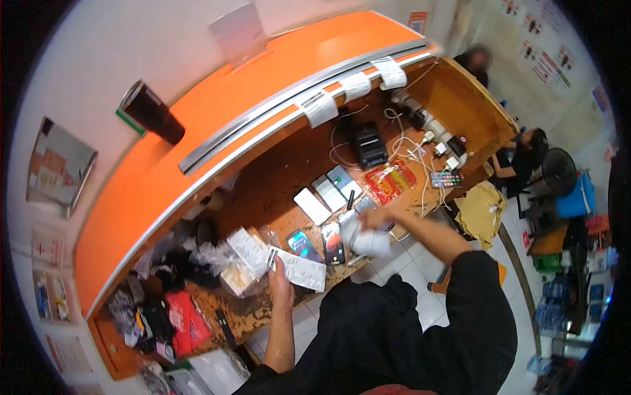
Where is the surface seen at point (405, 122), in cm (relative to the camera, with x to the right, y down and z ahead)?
(42.6, -37.7, 83.7)

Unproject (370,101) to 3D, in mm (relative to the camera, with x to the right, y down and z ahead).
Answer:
(262, -483, 864)

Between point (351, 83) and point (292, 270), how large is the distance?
1.684 feet

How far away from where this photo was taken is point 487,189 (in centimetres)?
97.6

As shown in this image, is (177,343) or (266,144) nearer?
(266,144)

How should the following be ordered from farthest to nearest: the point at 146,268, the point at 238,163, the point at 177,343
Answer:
the point at 177,343 > the point at 146,268 > the point at 238,163

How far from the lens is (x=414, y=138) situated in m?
0.825

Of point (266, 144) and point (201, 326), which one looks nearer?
point (266, 144)

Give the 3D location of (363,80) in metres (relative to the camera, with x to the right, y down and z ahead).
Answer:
(0.122, -0.313, 0.444)

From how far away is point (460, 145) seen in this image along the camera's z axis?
0.689 m

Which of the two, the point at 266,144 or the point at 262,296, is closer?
the point at 266,144

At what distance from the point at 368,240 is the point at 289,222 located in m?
0.330

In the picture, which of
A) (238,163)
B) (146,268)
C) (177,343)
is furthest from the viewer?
(177,343)

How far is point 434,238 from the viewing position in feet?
1.333

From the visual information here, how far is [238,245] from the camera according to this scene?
671 mm

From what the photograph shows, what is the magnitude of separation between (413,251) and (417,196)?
2.788ft

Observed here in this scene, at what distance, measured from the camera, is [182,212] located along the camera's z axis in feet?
1.483

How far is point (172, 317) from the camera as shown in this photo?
2.295 feet

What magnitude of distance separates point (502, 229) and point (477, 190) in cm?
89.2

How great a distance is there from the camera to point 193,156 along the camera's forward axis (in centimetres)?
42.4

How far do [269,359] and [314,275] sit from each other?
0.269 metres

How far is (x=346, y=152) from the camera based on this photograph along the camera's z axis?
0.845 meters

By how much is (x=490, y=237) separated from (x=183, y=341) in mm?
1856
